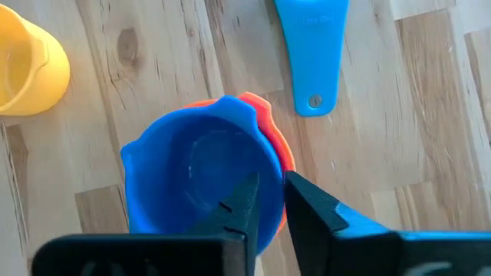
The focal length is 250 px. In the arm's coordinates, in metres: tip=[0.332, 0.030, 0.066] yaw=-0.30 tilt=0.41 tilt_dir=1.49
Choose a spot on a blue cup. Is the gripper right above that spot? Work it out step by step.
Blue cup: pixel (199, 176)
Going straight down, the gripper lands at: (274, 176)
Offset right in the image ≈ -0.048 m
Offset up in the image ≈ -0.003 m
Image right, in the arm's axes = (cos(yaw), sin(yaw)) = (cos(-0.30), sin(-0.30)) = (0.955, -0.296)
Image up, in the arm's axes = (-sin(yaw), cos(yaw)) = (0.296, 0.955)
Move = offset right · image right + offset up · image up = -0.048 · (0.955, -0.296) + (-0.003) · (0.296, 0.955) = (-0.047, 0.011) m
Target = tip + move = (0.332, 0.030) + (-0.047, 0.011) = (0.285, 0.041) m
Length of the move = √((-0.047)² + 0.011²) = 0.048 m
Lined up (within 0.02 m)? 0.048 ≥ 0.02, so no
